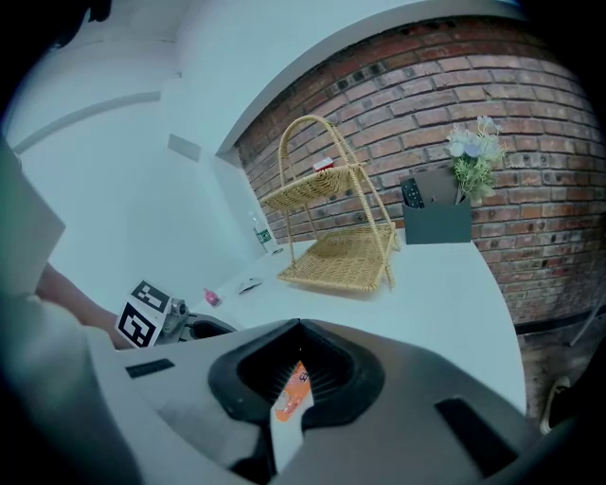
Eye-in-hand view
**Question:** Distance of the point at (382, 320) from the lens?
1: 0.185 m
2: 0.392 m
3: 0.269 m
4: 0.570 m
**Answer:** 1

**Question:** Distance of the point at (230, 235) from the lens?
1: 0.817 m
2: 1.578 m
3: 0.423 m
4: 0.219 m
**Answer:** 1

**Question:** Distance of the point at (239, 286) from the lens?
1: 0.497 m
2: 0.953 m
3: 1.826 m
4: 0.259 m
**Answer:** 1

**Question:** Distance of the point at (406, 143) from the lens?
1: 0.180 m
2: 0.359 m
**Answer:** 2

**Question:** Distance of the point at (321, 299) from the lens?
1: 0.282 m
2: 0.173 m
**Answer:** 1

